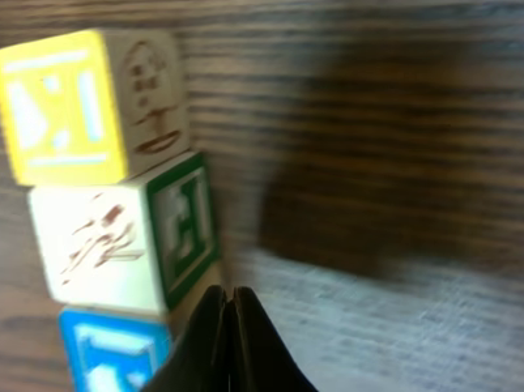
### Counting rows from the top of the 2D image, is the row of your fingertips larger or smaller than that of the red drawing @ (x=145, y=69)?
larger

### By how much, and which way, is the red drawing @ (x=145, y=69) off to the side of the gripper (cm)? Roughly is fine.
left 2

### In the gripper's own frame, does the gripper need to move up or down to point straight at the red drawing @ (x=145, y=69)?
up

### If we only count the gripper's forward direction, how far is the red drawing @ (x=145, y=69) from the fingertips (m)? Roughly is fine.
0.02

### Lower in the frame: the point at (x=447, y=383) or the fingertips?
the point at (x=447, y=383)

